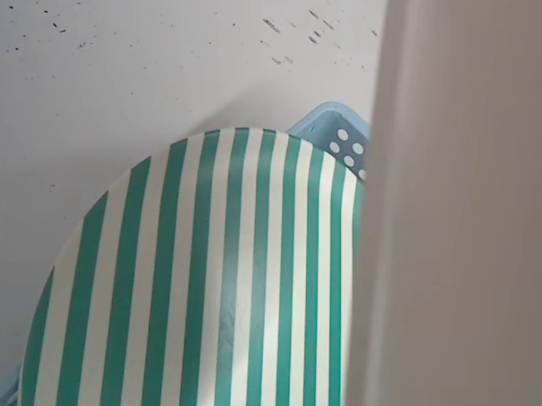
Between point (200, 26) and point (204, 252), the one that comes first in depth is point (204, 252).
The camera is separated from point (183, 70) by forty-seven centimetres.
Measured in 3D, the distance from point (309, 280) to point (212, 330) is seven centimetres.
The distance of point (183, 70) from point (149, 384) is about twenty-seven centimetres.
The distance between the lens and point (249, 248) is thirty-one centimetres.
Seen from the camera, point (149, 384) lies at a depth of twenty-nine centimetres.
The distance between the lens and point (212, 330) is thirty centimetres.
In this image, the depth of point (309, 280) is roughly thirty-three centimetres.
